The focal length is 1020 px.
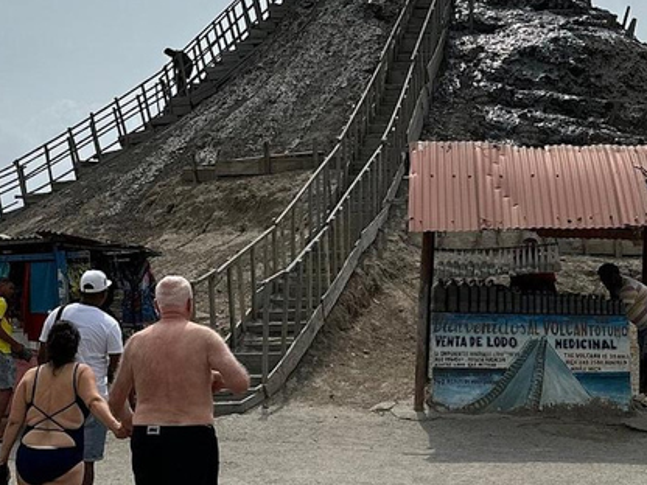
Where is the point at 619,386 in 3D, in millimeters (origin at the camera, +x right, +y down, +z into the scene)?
(3207, 1557, 11002)

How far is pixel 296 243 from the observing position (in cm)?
1583

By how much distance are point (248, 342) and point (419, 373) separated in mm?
2500

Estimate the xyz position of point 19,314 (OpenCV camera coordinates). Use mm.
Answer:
(-3139, 746, 10494)

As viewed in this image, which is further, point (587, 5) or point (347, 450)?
point (587, 5)

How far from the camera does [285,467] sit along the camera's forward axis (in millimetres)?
8669

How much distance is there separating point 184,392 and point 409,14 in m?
22.9

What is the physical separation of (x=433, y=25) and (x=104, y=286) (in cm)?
1949

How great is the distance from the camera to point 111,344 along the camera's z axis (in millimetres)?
6210

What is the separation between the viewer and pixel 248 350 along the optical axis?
40.7 ft

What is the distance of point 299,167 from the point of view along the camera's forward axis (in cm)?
1977

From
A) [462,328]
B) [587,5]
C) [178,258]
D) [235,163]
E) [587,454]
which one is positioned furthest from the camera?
[587,5]

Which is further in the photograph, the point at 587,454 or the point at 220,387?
the point at 587,454

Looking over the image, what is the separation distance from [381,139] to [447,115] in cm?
455

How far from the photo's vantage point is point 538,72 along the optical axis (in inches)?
951

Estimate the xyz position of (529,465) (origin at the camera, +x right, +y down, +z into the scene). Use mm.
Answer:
(1787, 1935, 8781)

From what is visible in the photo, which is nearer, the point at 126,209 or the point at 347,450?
the point at 347,450

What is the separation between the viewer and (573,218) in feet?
35.1

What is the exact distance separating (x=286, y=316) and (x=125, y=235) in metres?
8.83

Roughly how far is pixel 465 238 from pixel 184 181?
26.9ft

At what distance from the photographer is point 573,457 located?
917 centimetres

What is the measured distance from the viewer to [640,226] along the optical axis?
35.2ft

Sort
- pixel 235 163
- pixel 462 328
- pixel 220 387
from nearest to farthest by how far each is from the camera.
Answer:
pixel 220 387 → pixel 462 328 → pixel 235 163
